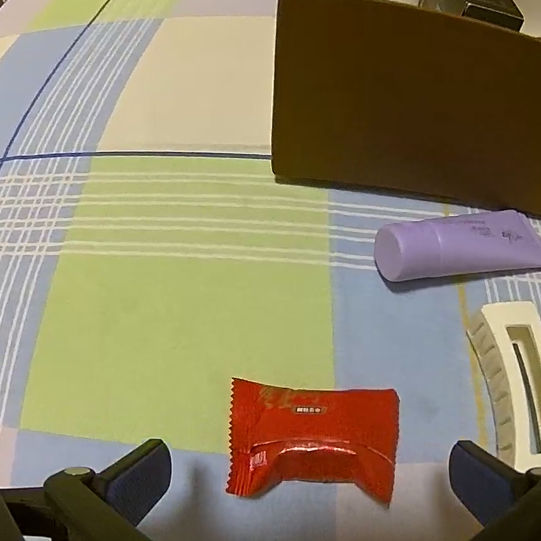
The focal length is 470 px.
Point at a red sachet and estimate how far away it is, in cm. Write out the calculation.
Position in the image: (282, 433)
Endpoints: (230, 437), (396, 446)
Apparent span = √((396 - 230)² + (446 - 437)²) = 166 px
True span ≈ 6.8 cm
Distance = focal length · true span / apparent span = 470 · 6.8 / 166 = 19.3 cm
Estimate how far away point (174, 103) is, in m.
0.28
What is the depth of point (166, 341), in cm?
21.5
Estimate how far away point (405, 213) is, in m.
0.26
